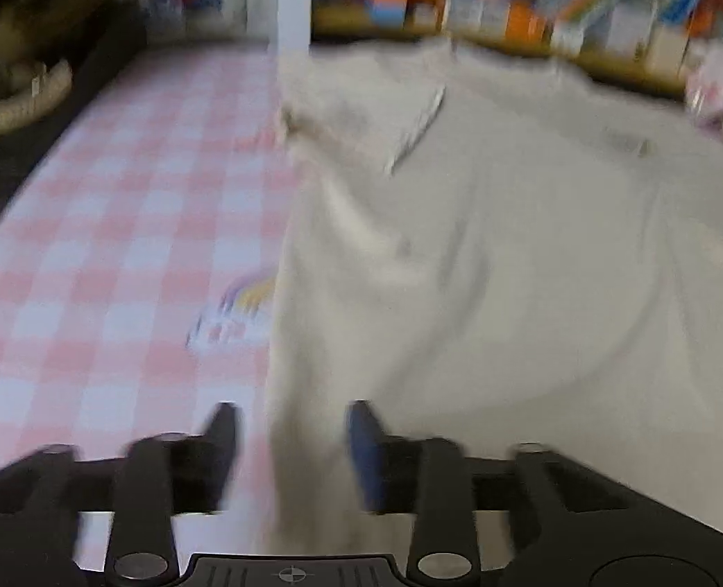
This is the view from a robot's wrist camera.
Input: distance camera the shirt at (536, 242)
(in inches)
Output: I'd say 12.7 inches.
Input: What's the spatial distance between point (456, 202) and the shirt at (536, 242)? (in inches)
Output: Somewhere around 2.4 inches.
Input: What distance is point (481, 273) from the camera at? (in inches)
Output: About 11.5 inches.
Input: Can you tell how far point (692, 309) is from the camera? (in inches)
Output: That's 11.6 inches.
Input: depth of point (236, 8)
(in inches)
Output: Maybe 22.9 inches.
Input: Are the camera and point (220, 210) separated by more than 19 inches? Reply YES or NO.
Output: NO
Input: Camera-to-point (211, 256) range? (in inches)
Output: Maybe 11.1 inches.
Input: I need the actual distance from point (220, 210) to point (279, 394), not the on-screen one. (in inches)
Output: 5.9 inches
